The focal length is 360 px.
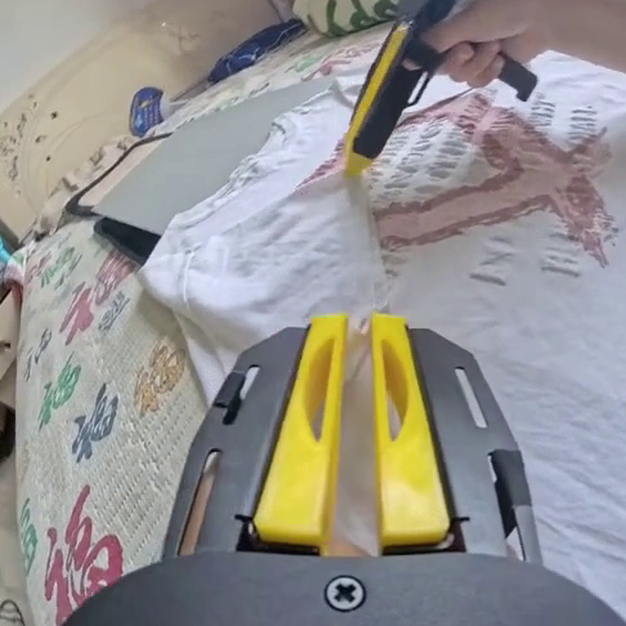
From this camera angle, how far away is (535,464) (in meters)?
0.178

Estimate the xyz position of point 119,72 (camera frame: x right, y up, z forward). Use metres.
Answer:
(-1.494, 1.756, 2.153)

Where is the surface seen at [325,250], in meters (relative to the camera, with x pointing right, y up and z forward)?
(0.012, 0.066, 0.380)

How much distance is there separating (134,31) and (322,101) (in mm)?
2585

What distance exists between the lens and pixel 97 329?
24.84 inches

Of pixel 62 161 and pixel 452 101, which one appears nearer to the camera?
pixel 452 101

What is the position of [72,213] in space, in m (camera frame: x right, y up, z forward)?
(-1.293, 0.519, 1.672)

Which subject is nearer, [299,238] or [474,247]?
[474,247]

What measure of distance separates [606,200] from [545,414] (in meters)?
0.205

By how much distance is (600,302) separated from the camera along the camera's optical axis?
0.205m

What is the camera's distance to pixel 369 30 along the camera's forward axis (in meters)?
1.353

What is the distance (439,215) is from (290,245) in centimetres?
17.4

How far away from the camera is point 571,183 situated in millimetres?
271

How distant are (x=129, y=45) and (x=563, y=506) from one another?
129.98 inches

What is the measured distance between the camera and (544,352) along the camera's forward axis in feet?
0.692

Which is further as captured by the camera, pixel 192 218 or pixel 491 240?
pixel 192 218

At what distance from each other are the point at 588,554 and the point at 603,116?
1.441ft

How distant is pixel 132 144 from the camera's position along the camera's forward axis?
6.637ft

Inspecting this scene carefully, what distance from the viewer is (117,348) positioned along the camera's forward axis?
52.6 centimetres

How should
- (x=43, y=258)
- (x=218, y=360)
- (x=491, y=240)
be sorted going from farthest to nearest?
1. (x=43, y=258)
2. (x=218, y=360)
3. (x=491, y=240)

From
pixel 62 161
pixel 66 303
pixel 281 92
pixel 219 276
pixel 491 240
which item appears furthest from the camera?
pixel 62 161

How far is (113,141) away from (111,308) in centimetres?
215.6

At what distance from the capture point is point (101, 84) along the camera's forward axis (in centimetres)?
211.0
